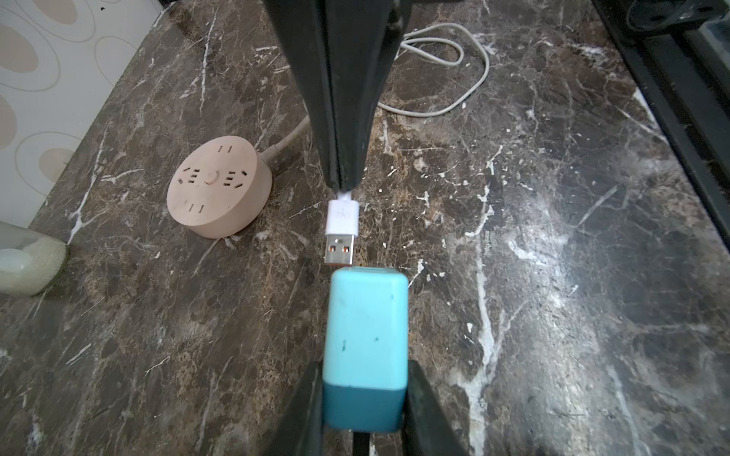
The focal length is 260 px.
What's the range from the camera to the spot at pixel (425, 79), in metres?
Approximately 0.285 metres.
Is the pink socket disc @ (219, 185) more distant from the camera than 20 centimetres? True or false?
True.
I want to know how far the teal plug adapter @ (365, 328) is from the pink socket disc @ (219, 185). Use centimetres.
Approximately 22.9 centimetres.
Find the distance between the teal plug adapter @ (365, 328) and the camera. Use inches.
Approximately 3.1 inches.
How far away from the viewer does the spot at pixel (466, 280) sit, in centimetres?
Approximately 19.1 centimetres.
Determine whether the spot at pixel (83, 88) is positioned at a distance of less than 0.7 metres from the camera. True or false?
True.
